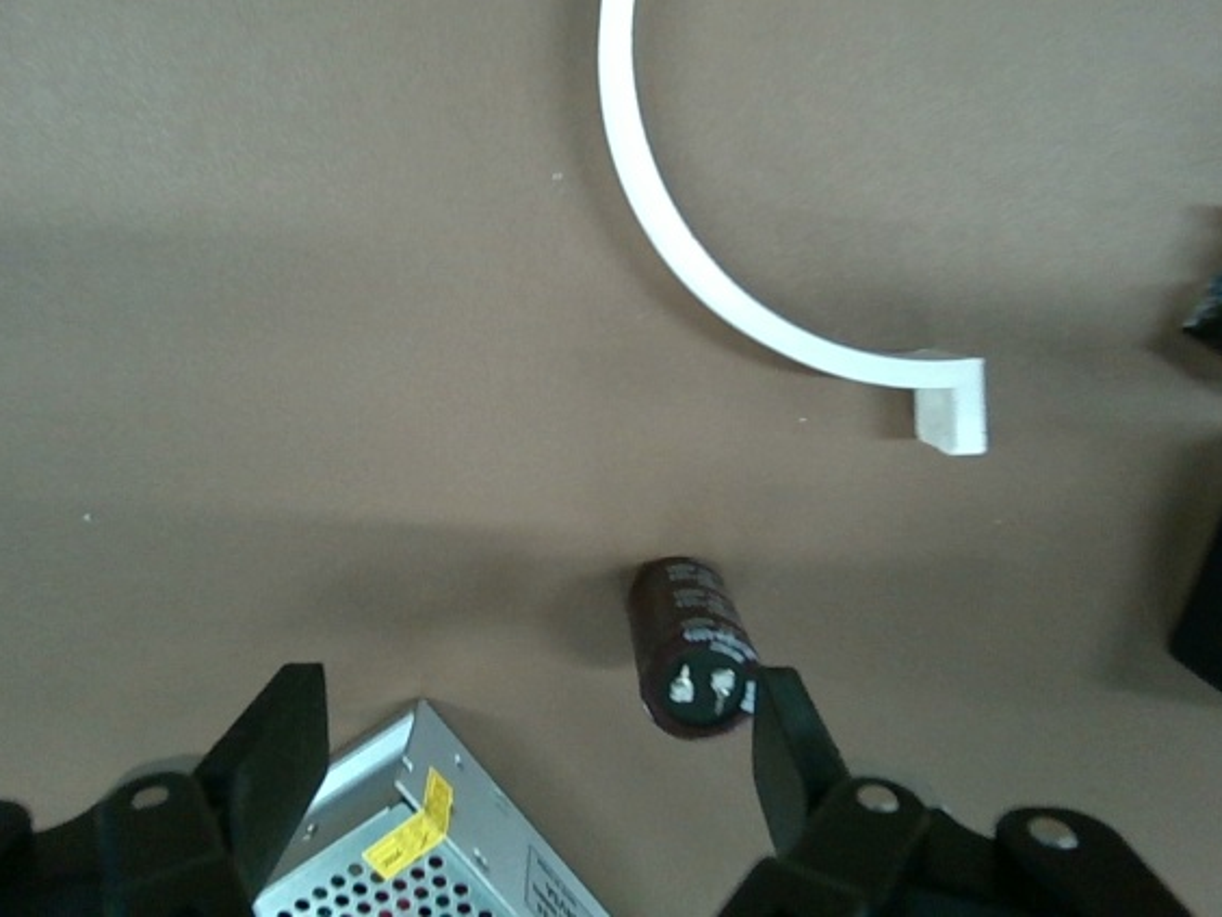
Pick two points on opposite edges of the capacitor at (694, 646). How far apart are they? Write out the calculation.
Real size ≈ 2.7 cm
Edge pixels: (636, 655), (747, 638)
Size in the image = √((747 − 636)² + (655 − 638)²) = 112 px
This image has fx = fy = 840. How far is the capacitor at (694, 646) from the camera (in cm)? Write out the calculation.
Distance = focal length × real size ÷ size in the image = 840 × 2.7 ÷ 112 = 20.2 cm
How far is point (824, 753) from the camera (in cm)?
12.2
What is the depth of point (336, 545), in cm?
23.8
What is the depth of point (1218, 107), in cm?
22.0
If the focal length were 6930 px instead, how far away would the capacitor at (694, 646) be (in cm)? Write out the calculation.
Distance = focal length × real size ÷ size in the image = 6930 × 2.7 ÷ 112 = 167.1 cm
